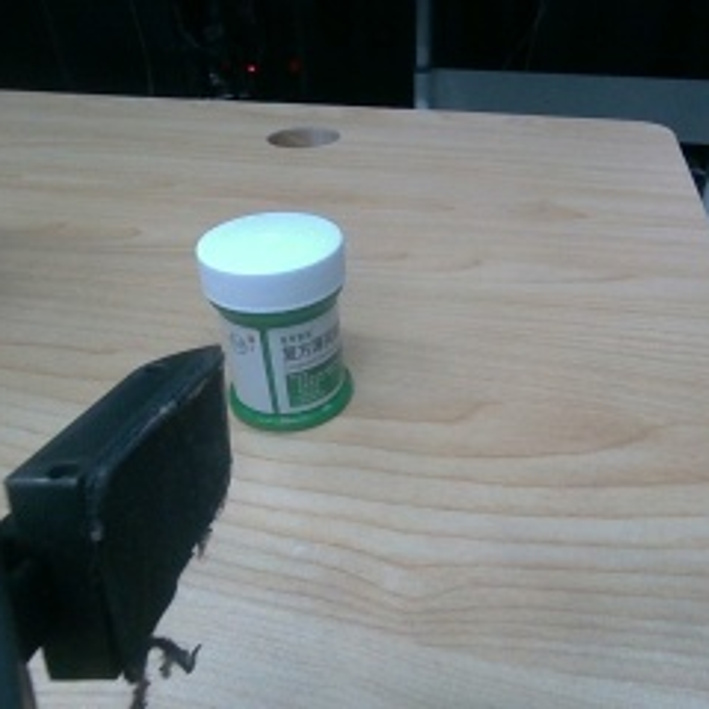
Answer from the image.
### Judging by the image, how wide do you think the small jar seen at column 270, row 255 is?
Approximately 3.2 cm.

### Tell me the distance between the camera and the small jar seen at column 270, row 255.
Approximately 17.2 cm.

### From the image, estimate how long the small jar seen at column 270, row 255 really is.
Approximately 6.4 cm.

